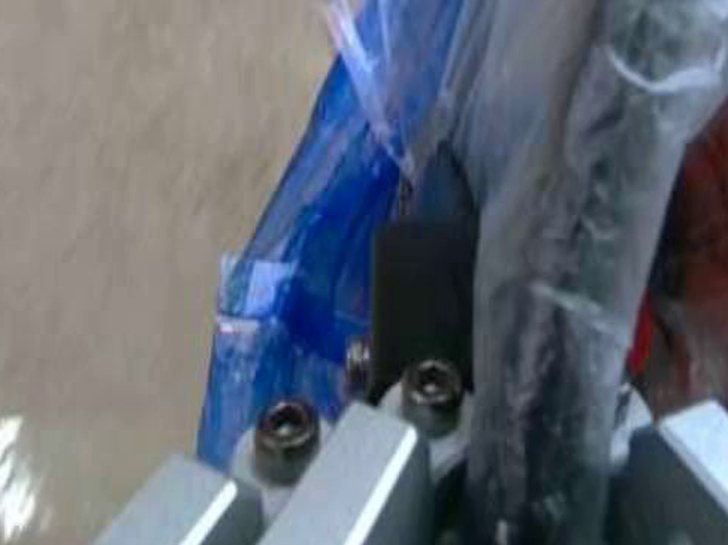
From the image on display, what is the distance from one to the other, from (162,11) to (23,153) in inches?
4.52

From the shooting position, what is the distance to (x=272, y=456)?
97 mm

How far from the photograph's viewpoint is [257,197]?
1.567 feet

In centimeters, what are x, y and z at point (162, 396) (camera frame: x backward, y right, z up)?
(-43.2, -11.6, -5.3)

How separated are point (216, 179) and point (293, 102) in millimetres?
70

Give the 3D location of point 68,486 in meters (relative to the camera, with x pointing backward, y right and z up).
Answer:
(-0.409, -0.160, -0.086)

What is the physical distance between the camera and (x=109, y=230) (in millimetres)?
449

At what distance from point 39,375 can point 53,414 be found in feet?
0.060

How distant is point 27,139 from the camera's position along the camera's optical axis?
1.475ft

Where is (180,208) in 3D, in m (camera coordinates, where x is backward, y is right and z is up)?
(-0.463, -0.115, 0.031)

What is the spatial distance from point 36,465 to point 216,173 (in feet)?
0.538

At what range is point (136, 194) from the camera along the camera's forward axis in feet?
1.504

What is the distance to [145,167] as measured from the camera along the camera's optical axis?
0.464 meters

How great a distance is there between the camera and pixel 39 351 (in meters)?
0.422

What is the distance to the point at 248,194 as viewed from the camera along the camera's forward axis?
477mm

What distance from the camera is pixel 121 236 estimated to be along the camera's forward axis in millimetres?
450
